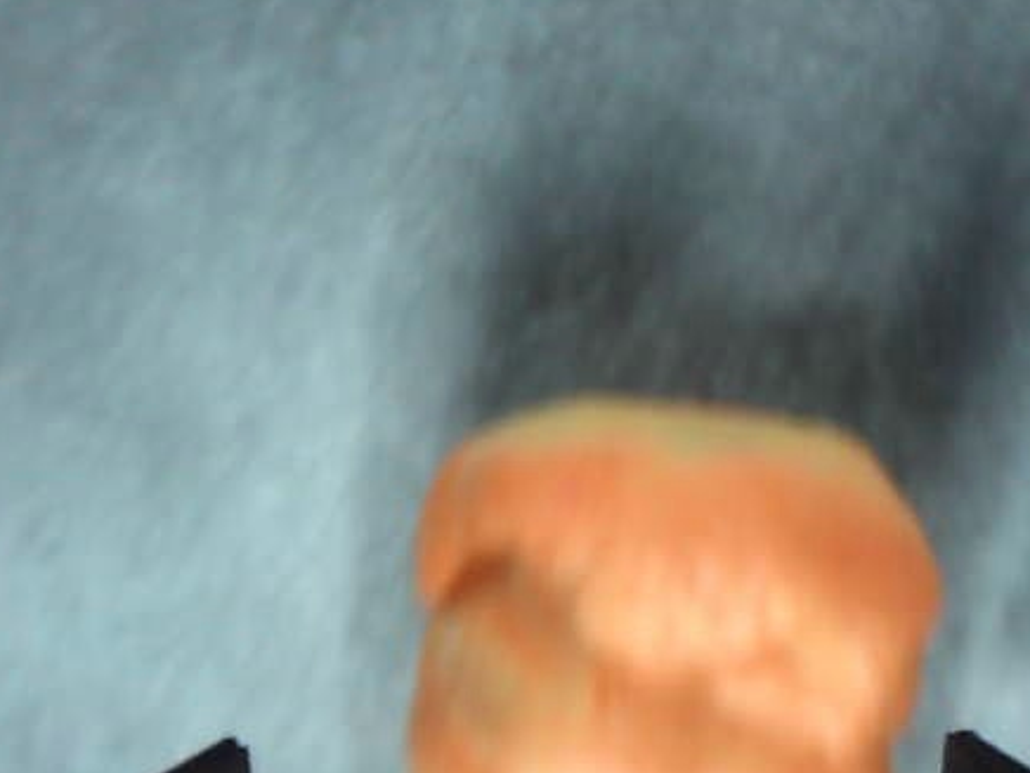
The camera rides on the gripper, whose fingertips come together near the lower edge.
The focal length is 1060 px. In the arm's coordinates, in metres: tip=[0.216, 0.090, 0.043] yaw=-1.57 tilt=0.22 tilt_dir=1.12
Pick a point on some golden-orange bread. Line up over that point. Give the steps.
Golden-orange bread: pixel (683, 599)
Spot straight below the gripper: (603, 770)
Error right in the image ≈ 0.009 m
Error up in the image ≈ 0.026 m
Image right, in the arm's axes = (cos(yaw), sin(yaw)) = (cos(-1.57), sin(-1.57)) = (0.001, -1.000)
Image up, in the arm's axes = (-sin(yaw), cos(yaw)) = (1.000, 0.001)
Move = error right * image right + error up * image up = 0.009 * (0.001, -1.000) + 0.026 * (1.000, 0.001) = (0.026, -0.009) m
New position = tip + move = (0.216, 0.090) + (0.026, -0.009) = (0.242, 0.081) m
Distance to move = sqrt(0.026^2 + (-0.009)^2) = 0.028 m
Lined up already (within 0.02 m)? 0.028 >= 0.02, so no
